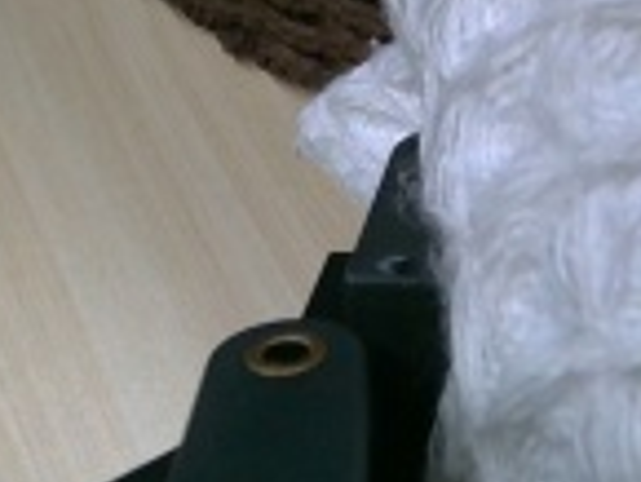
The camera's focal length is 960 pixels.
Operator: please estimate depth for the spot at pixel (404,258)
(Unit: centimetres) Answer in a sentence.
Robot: The distance from the camera to the spot at pixel (404,258) is 8.0 cm.
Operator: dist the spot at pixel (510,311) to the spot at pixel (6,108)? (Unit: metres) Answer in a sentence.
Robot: Measured point to point, the spot at pixel (510,311) and the spot at pixel (6,108) are 0.219 m apart.
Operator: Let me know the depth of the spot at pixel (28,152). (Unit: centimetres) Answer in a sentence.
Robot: In camera coordinates, the spot at pixel (28,152) has a depth of 25.0 cm.
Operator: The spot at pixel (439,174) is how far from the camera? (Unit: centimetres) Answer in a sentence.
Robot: The spot at pixel (439,174) is at a depth of 7.3 cm.
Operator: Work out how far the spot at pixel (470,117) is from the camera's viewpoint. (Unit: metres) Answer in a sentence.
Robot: From the lens, the spot at pixel (470,117) is about 0.070 m away.
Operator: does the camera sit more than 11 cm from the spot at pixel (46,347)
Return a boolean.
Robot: True
